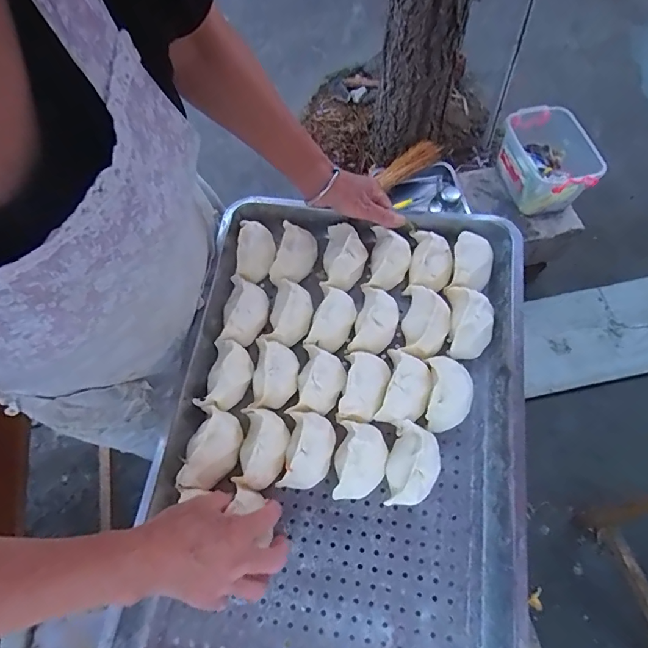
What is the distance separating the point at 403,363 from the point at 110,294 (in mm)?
323

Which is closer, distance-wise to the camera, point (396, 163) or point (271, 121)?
point (271, 121)

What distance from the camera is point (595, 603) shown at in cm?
105.3

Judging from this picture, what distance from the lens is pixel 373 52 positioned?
62.96 inches

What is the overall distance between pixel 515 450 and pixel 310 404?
22.8 cm

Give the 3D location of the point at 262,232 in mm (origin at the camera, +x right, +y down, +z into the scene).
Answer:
(-85, -126, 604)

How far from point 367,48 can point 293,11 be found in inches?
16.49

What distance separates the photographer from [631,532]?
117.3 centimetres

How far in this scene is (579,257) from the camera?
4.724 feet

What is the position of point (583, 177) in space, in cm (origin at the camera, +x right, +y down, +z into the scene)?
(69.3, -39.1, 117.7)

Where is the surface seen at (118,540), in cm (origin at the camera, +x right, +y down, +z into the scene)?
(-17.5, 18.5, 37.4)

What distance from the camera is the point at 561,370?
134.9 centimetres

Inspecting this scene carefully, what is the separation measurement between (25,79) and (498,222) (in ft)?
1.681

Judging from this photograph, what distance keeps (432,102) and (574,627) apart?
56.00 inches

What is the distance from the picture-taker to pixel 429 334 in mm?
535

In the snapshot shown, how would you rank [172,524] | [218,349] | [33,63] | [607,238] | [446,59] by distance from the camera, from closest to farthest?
[33,63] → [172,524] → [218,349] → [446,59] → [607,238]

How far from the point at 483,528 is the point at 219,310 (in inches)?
15.82

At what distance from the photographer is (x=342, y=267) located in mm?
566

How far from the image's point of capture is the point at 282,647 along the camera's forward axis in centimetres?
44.5

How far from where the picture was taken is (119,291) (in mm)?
307

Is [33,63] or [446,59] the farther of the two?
[446,59]

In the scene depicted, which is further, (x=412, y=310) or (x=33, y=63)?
(x=412, y=310)

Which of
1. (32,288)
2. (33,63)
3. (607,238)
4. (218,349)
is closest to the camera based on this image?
(33,63)
